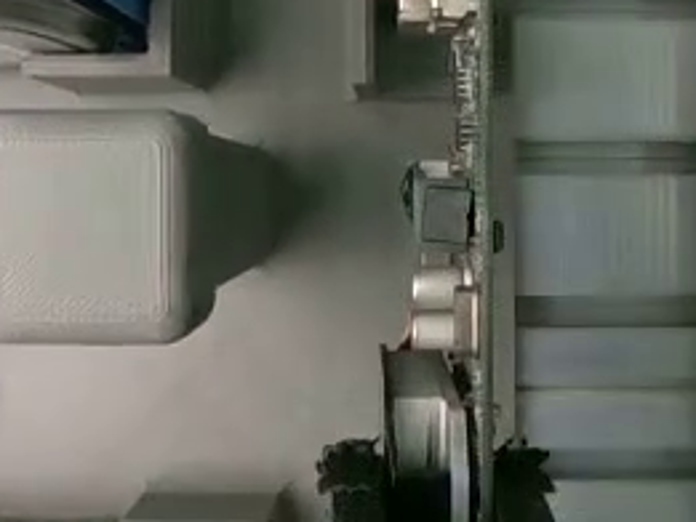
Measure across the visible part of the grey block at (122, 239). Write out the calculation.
Actual size ~ 2.8 cm
Edges: (122, 113), (122, 342)
Size in pixels = 342 - 113 = 229 px
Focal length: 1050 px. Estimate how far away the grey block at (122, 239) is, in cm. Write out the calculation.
Depth = focal length * actual size / size in pixels = 1050 * 2.8 / 229 = 12.8 cm
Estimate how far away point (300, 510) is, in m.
0.266
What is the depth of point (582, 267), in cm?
27.1
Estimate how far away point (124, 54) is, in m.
0.230
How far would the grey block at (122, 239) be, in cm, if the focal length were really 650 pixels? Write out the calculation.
Depth = focal length * actual size / size in pixels = 650 * 2.8 / 229 = 7.9 cm
